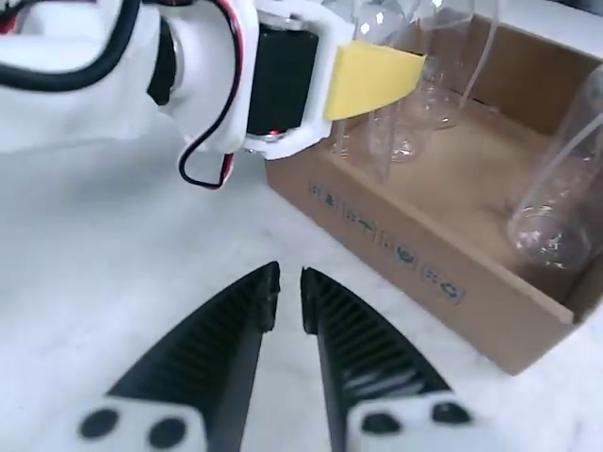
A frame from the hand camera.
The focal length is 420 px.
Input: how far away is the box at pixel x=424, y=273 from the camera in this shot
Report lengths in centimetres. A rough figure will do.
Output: It's roughly 18 cm from the lens.
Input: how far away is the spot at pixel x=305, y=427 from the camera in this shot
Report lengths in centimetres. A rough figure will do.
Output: It's roughly 17 cm from the lens.
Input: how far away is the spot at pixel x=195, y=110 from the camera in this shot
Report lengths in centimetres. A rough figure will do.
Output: It's roughly 13 cm from the lens.
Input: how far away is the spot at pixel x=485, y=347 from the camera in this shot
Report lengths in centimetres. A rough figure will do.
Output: It's roughly 18 cm from the lens.
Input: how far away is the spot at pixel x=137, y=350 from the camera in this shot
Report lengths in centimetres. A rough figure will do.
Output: It's roughly 19 cm from the lens.
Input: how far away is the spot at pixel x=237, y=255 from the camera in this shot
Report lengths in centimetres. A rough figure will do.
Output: It's roughly 22 cm from the lens.
